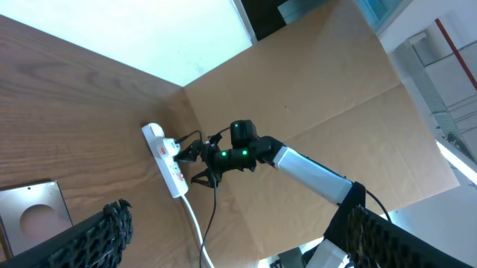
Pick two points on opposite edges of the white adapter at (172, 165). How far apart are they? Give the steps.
Real size ~ 20.3 cm
Endpoints: (153, 123), (185, 192)
Size in the image = sqrt((185 - 153)**2 + (192 - 123)**2) = 76 px
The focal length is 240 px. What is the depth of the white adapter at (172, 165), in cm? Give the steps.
Depth = focal length * real size / size in the image = 240 * 20.3 / 76 = 64.1 cm
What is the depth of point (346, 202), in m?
0.461
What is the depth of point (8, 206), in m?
0.289
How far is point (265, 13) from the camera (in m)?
0.962
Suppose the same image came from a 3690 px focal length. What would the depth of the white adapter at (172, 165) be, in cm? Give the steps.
Depth = focal length * real size / size in the image = 3690 * 20.3 / 76 = 985.6 cm
